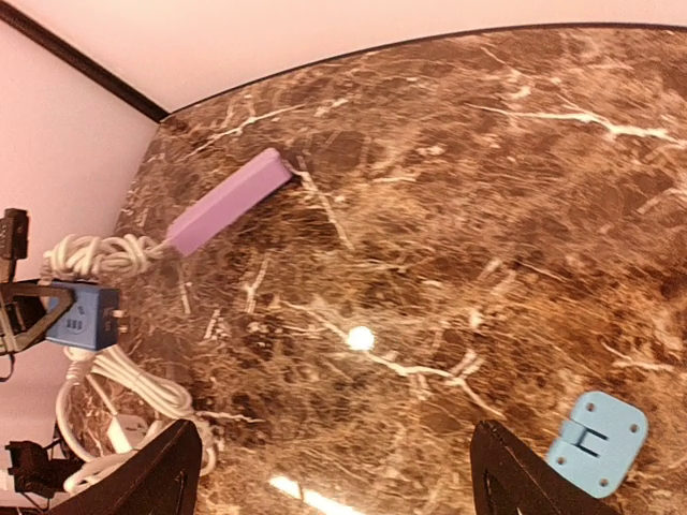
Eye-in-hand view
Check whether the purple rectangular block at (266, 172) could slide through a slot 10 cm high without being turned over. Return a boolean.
true
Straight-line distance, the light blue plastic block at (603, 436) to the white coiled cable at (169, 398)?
40.1 cm
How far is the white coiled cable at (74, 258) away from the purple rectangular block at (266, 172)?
22.7 cm
